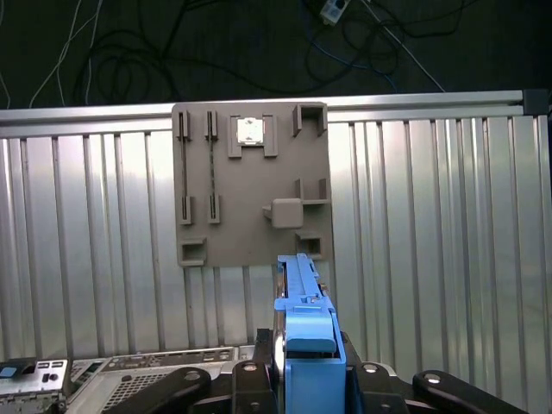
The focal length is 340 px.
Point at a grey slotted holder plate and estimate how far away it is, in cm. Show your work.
Location: (250, 189)
Endpoints: (250, 103), (253, 266)
Size in pixels = sqrt((253 - 250)^2 + (266 - 103)^2) = 163 px
Real size: about 21.7 cm
Distance from the camera = focal length * real size / size in pixels = 340 * 21.7 / 163 = 45.3 cm
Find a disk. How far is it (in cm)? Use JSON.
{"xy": [303, 310], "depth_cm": 12.1}
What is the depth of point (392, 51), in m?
1.34
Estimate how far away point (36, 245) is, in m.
0.45
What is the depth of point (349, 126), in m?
0.48
